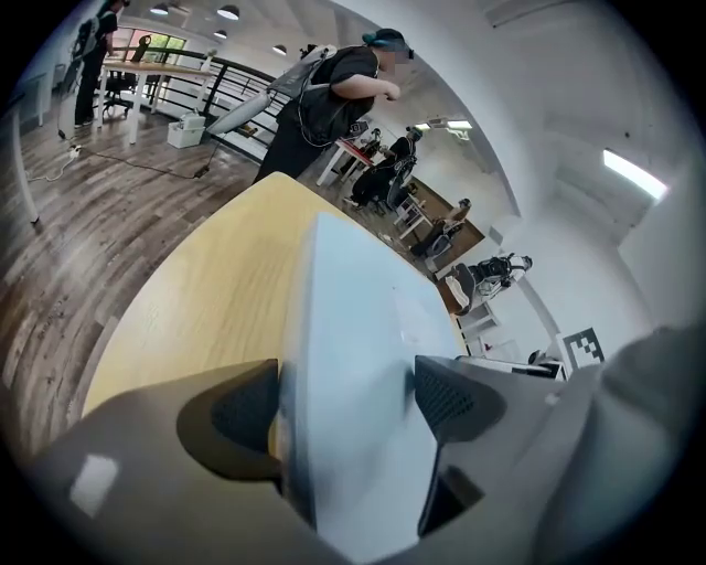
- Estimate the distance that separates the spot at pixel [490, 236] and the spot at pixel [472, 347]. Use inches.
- Straight line: 85.2 in.
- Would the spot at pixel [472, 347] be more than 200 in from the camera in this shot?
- no
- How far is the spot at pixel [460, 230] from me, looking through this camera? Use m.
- 2.937 m.
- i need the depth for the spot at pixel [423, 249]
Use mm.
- Maybe 3376 mm.
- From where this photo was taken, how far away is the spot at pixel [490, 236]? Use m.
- 2.680 m or so.
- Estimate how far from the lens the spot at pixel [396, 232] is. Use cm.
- About 375.7 cm from the camera.
